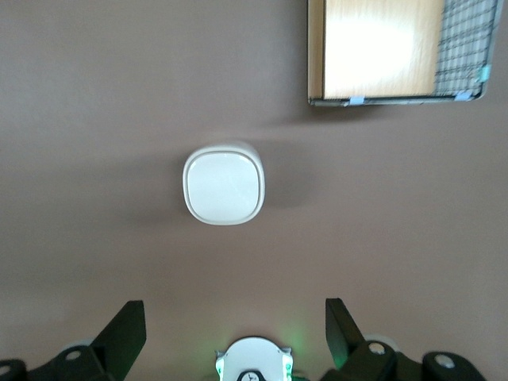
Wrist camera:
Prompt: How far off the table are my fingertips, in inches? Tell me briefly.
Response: I'd estimate 18.9 inches.

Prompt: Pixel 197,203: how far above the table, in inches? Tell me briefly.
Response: It's 5.5 inches up.

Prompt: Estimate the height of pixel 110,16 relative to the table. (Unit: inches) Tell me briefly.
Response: It's 0.0 inches up.

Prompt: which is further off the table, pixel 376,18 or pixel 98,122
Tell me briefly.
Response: Pixel 376,18 is higher.

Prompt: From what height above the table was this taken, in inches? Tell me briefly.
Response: The camera is at 24.2 inches.

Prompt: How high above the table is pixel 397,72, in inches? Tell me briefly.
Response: It's 3.8 inches up.

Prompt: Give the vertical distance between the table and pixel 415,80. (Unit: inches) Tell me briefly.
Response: Its height is 3.7 inches.

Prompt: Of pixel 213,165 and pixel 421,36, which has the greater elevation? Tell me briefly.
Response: Pixel 213,165 is higher.

